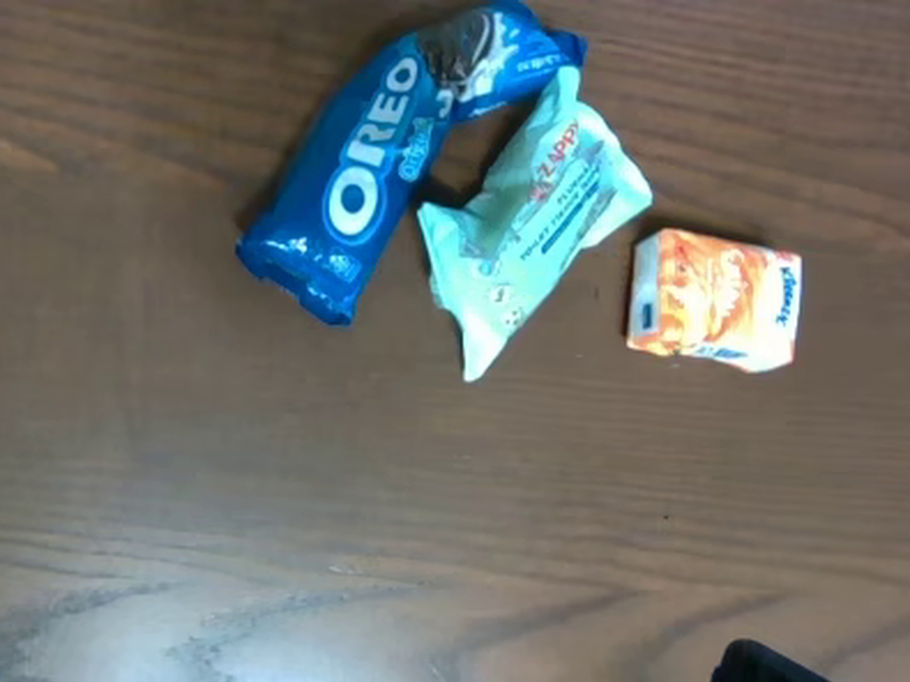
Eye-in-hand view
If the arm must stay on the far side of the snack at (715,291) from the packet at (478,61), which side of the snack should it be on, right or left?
right
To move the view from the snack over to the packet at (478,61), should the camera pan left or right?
left
